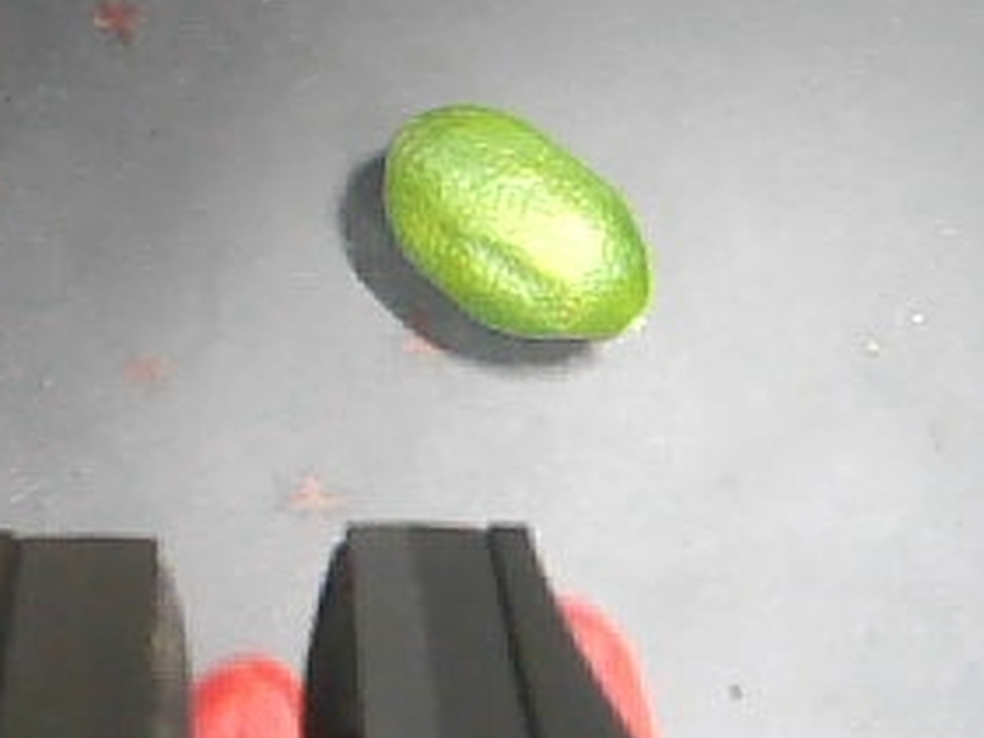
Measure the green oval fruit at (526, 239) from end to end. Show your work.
Actual size: about 8.1 cm
Edge pixels: (396, 141), (634, 320)
Size in the image = sqrt((634 - 396)^2 + (320 - 141)^2) = 298 px
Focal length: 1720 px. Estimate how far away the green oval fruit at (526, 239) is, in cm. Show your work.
Depth = focal length * actual size / size in the image = 1720 * 8.1 / 298 = 46.8 cm
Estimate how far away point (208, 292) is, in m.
0.497
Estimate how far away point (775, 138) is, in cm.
52.9
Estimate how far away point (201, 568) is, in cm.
47.1
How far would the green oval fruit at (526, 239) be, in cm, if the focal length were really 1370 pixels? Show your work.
Depth = focal length * actual size / size in the image = 1370 * 8.1 / 298 = 37.2 cm
